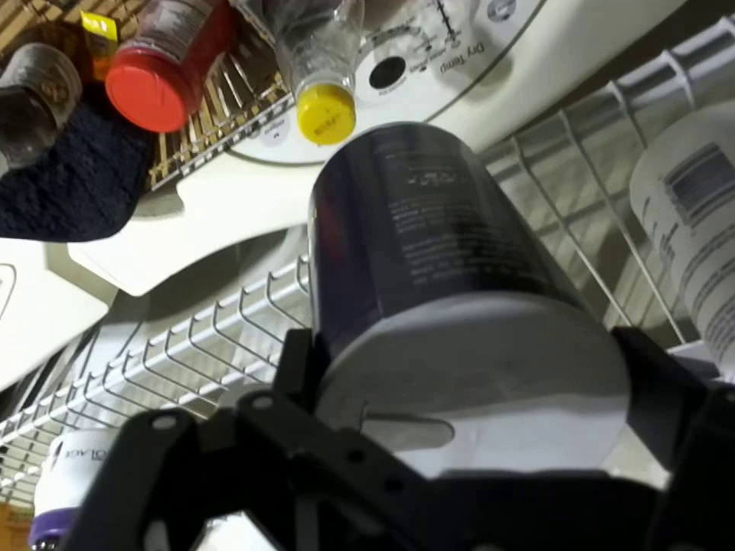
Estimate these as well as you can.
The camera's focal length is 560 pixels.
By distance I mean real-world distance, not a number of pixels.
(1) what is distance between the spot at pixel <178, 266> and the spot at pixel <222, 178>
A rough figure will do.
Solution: The direct distance between the spot at pixel <178, 266> and the spot at pixel <222, 178> works out to 18 cm.
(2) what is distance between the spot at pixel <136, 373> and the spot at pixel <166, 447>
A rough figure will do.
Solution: The direct distance between the spot at pixel <136, 373> and the spot at pixel <166, 447> works out to 36 cm.
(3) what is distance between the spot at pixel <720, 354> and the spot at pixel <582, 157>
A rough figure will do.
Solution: The direct distance between the spot at pixel <720, 354> and the spot at pixel <582, 157> works out to 11 cm.
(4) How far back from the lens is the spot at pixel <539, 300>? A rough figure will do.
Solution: From where the picture was taken, the spot at pixel <539, 300> is about 13 cm away.
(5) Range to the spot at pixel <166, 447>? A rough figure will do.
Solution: The estimated depth of the spot at pixel <166, 447> from the camera is 10 cm.
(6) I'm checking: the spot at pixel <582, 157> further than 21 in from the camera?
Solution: No
